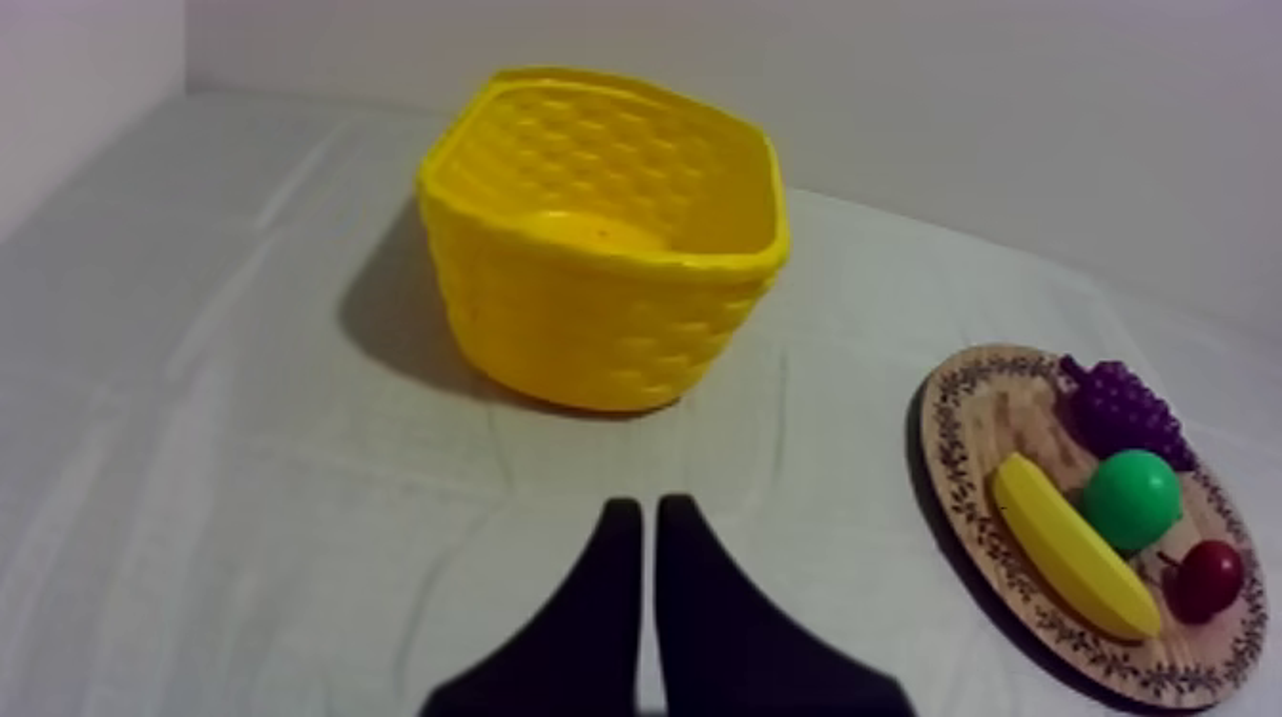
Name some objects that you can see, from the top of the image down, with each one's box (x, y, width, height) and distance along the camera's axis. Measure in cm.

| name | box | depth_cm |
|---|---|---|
| yellow basket | [418, 69, 370, 343] | 53.4 |
| round wooden plate | [921, 345, 346, 364] | 49.2 |
| purple grape bunch | [1059, 355, 137, 116] | 47.1 |
| green ball | [1082, 450, 99, 103] | 38.3 |
| yellow banana | [994, 454, 166, 187] | 34.0 |
| red cherry | [1173, 540, 71, 82] | 35.7 |

